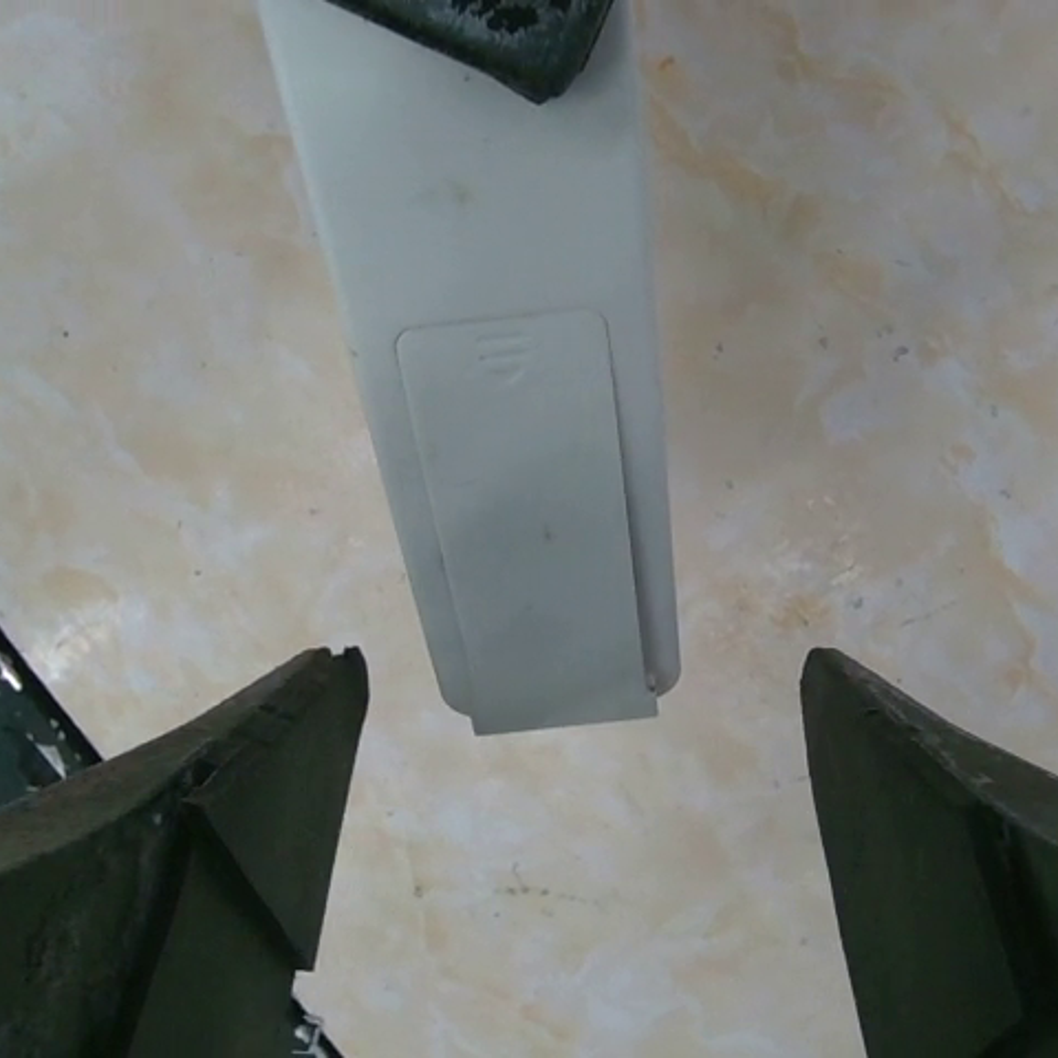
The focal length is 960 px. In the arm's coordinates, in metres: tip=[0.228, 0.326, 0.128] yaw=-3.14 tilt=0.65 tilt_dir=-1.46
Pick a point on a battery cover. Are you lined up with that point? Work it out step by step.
Battery cover: at (525, 530)
Spot straight below the gripper: (572, 666)
Offset right in the picture ≈ -0.004 m
Offset up in the picture ≈ 0.027 m
Picture right, in the arm's axes = (cos(yaw), sin(yaw)) = (cos(-3.14), sin(-3.14)) = (-1.000, -0.002)
Picture up, in the arm's axes = (-sin(yaw), cos(yaw)) = (0.002, -1.000)
Move = offset right · picture right + offset up · picture up = -0.004 · (-1.000, -0.002) + 0.027 · (0.002, -1.000) = (0.004, -0.027) m
Target = tip + move = (0.228, 0.326) + (0.004, -0.027) = (0.232, 0.299) m
Distance to move = √(0.004² + (-0.027)²) = 0.027 m
Lined up (within 0.02 m)? 0.027 ≥ 0.02, so no
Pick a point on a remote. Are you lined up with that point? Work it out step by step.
Remote: at (492, 221)
Spot straight below the gripper: (572, 666)
Offset right in the picture ≈ -0.005 m
Offset up in the picture ≈ 0.063 m
Picture right, in the arm's axes = (cos(yaw), sin(yaw)) = (cos(-3.14), sin(-3.14)) = (-1.000, -0.002)
Picture up, in the arm's axes = (-sin(yaw), cos(yaw)) = (0.002, -1.000)
Move = offset right · picture right + offset up · picture up = -0.005 · (-1.000, -0.002) + 0.063 · (0.002, -1.000) = (0.005, -0.063) m
Target = tip + move = (0.228, 0.326) + (0.005, -0.063) = (0.233, 0.263) m
Distance to move = √(0.005² + (-0.063)²) = 0.063 m
Lined up (within 0.02 m)? 0.063 ≥ 0.02, so no
